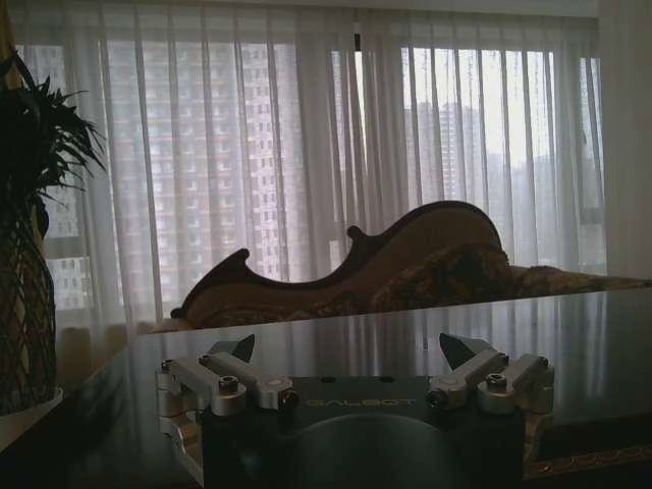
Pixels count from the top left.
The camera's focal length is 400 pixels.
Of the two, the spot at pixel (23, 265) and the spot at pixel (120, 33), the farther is the spot at pixel (120, 33).
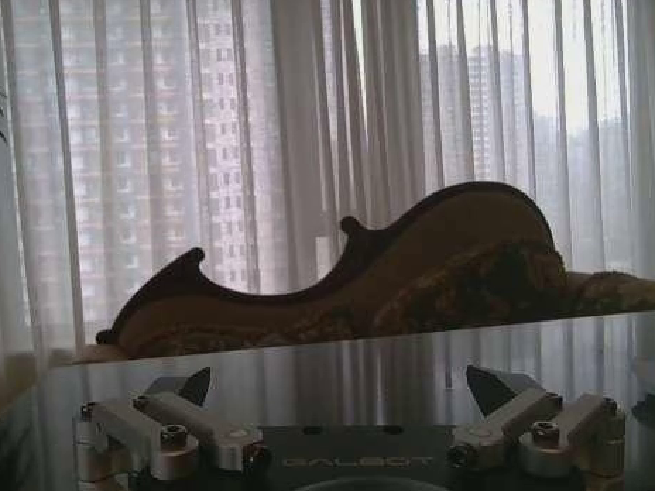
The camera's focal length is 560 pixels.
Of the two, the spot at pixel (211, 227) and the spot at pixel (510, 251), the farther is the spot at pixel (211, 227).
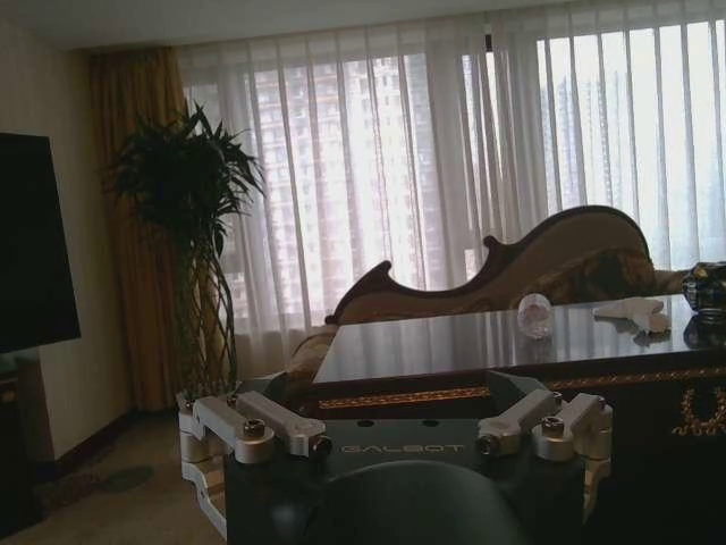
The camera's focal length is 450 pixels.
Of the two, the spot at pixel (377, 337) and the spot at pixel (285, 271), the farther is the spot at pixel (285, 271).
